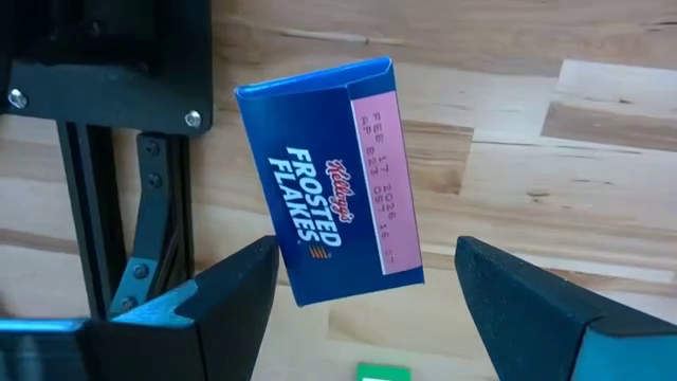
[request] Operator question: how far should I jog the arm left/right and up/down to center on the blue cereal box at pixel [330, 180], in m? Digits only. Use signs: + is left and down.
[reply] (0.013, -0.027)
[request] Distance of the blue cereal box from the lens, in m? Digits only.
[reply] 0.091
